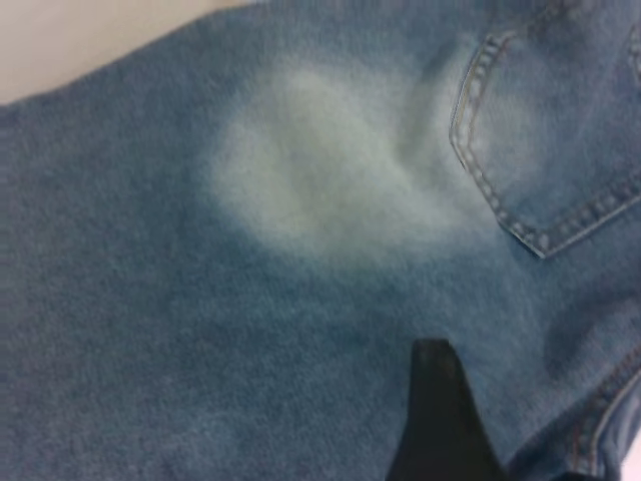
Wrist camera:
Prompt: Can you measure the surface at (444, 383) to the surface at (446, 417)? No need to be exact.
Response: Around 1 centimetre, point to point.

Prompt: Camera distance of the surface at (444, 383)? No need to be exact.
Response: It's 11 centimetres away.

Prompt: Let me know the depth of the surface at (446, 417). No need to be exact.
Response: Looks like 9 centimetres.

